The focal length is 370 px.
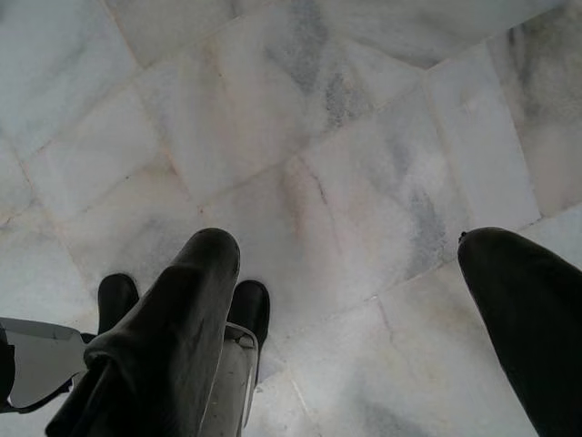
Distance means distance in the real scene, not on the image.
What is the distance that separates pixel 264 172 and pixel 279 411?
1.360 ft

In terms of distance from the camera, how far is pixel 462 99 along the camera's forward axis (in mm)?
633

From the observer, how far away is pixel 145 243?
0.65m

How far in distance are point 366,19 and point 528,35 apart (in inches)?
11.08

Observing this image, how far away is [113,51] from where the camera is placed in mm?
672

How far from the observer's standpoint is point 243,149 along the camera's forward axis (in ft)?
2.13

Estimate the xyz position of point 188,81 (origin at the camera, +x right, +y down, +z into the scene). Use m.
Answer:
(-0.184, -0.239, 0.661)

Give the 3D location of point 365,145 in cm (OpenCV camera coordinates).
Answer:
(12.9, -11.9, 63.8)

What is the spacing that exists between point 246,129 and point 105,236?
31.8 cm

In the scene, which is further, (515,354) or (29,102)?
(29,102)

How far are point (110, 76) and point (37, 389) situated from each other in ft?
1.75

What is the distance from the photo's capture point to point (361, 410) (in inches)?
24.55

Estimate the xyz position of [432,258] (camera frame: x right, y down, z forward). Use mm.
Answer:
(241, 75, 624)

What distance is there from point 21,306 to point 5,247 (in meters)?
0.11

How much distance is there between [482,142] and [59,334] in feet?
2.19

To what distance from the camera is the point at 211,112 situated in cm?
65.6

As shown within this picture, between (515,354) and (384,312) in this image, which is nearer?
(515,354)

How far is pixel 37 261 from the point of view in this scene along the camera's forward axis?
668mm

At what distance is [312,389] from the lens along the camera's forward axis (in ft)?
2.06

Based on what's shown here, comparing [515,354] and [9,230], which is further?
[9,230]

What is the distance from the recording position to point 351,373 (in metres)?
0.63
